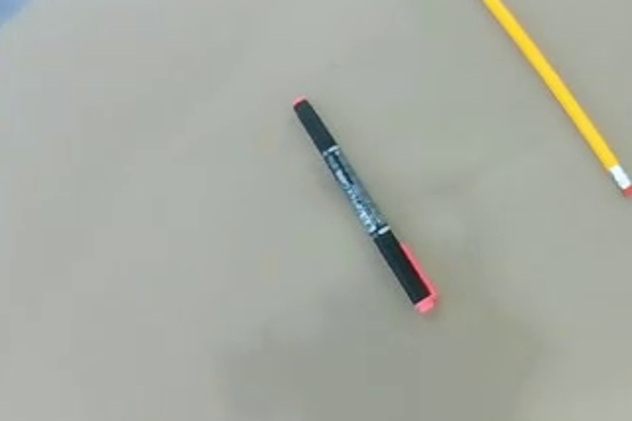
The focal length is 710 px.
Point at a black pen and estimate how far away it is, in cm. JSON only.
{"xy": [396, 252], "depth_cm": 37.8}
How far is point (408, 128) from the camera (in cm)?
38.3
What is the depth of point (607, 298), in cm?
37.3
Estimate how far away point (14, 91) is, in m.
0.414
